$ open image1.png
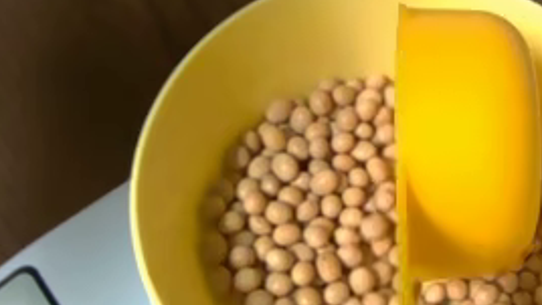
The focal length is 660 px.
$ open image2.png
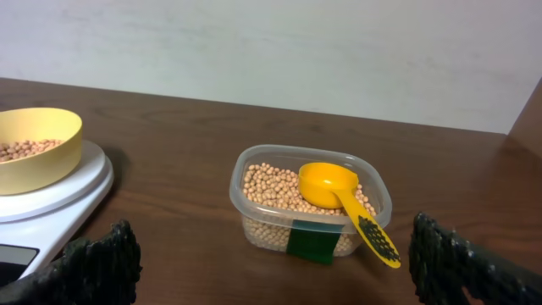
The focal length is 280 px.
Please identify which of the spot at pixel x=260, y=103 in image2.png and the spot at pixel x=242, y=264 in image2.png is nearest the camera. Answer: The spot at pixel x=242, y=264 in image2.png.
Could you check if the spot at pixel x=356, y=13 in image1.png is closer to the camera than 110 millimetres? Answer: No.
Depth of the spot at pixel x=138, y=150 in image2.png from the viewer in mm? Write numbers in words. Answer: Four hundred twenty millimetres.
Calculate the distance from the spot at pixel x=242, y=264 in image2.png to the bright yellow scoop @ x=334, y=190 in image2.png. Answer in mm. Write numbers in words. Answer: One hundred eighteen millimetres.
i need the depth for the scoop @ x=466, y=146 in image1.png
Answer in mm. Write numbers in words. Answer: One hundred fifteen millimetres.
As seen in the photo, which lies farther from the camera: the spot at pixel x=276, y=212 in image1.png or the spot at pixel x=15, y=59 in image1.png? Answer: The spot at pixel x=15, y=59 in image1.png.
